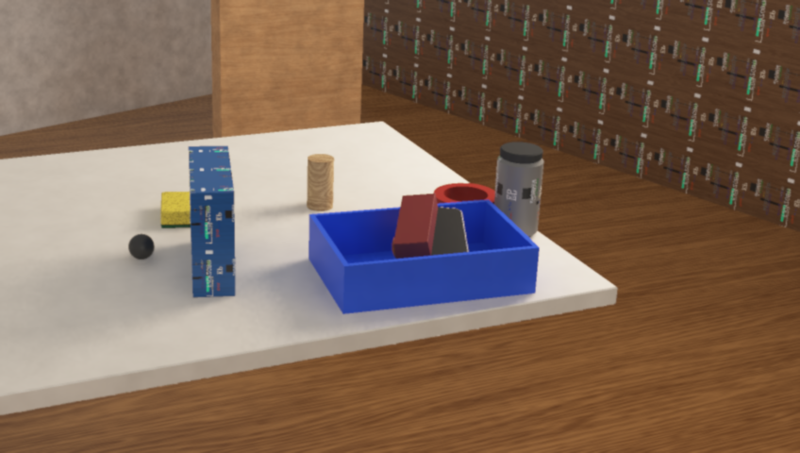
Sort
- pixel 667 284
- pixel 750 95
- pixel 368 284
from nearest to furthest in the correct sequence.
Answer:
pixel 368 284
pixel 667 284
pixel 750 95

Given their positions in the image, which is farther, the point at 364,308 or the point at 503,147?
the point at 503,147

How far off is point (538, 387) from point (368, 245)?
165.7 centimetres

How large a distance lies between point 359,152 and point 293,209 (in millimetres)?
336

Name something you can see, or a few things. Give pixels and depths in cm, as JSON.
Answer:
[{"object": "cylinder", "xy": [320, 182], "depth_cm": 206.3}, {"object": "block", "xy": [415, 226], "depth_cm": 179.9}]

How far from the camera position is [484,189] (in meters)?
2.081

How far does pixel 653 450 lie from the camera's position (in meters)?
3.171

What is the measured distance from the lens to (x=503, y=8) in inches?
215.29

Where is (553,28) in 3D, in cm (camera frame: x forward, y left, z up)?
(528.7, -67.1, 86.5)

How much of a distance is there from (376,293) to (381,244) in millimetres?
204

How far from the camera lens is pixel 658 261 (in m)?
4.319

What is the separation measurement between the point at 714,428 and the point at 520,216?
5.126ft

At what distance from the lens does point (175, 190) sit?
84.58 inches

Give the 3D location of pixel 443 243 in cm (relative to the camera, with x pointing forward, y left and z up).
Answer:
(184.0, -6.7, -2.7)

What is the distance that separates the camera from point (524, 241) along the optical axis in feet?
5.972

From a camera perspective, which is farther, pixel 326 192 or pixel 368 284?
pixel 326 192

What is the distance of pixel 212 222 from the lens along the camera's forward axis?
1712mm

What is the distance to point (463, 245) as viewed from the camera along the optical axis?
184.6 centimetres
